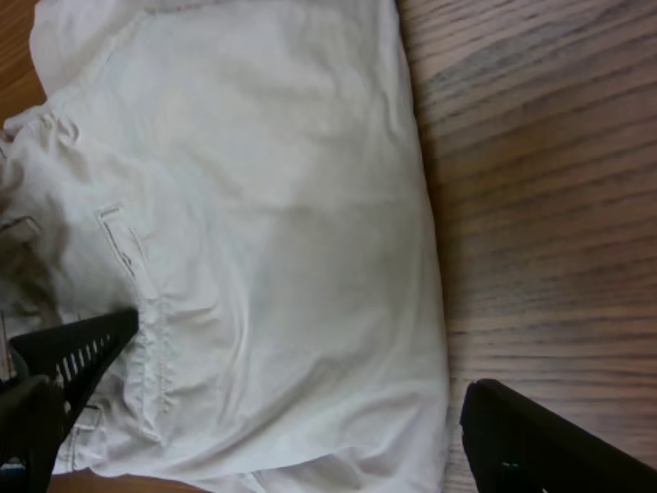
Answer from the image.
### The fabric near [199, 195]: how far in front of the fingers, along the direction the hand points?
Around 5.9 in forward.

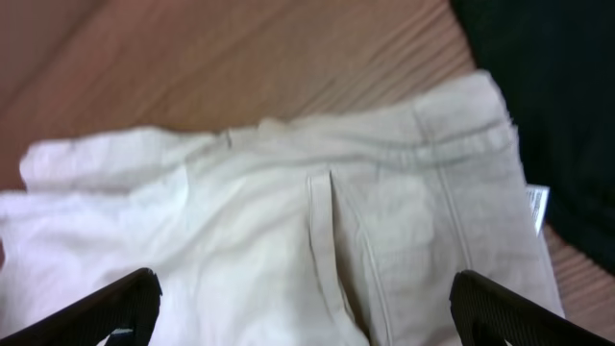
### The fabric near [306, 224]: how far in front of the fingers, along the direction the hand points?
Around 5.7 in forward.

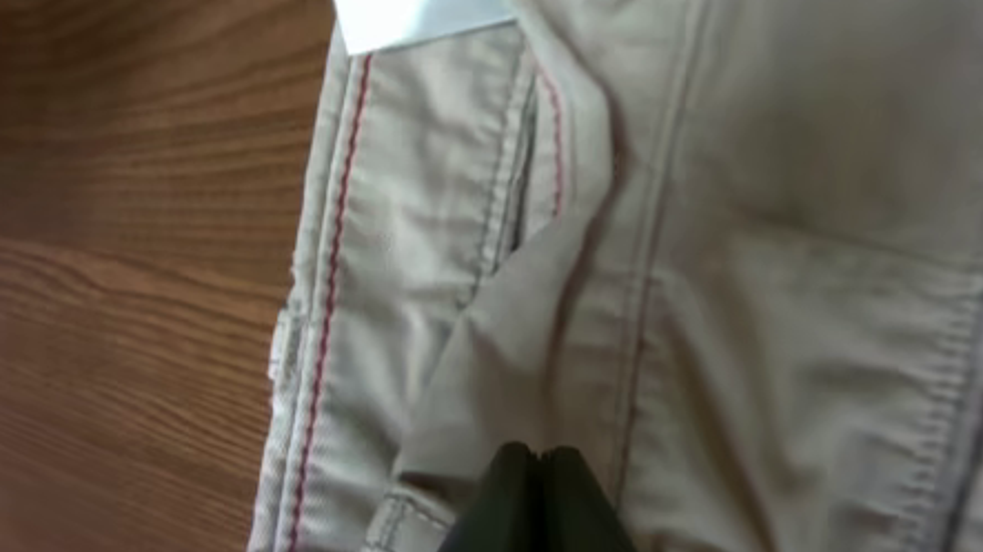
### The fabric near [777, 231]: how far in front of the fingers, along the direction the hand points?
Around 2.9 in forward.

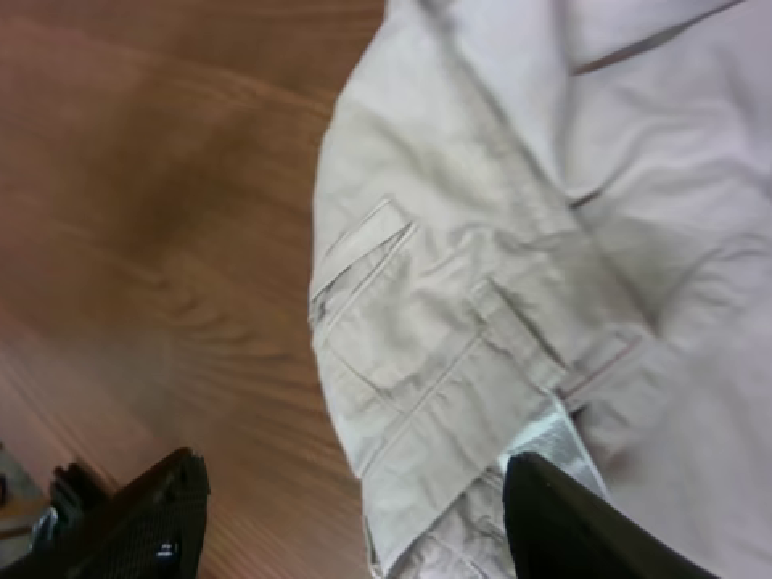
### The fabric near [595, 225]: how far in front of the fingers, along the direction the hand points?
Around 6.3 in forward.

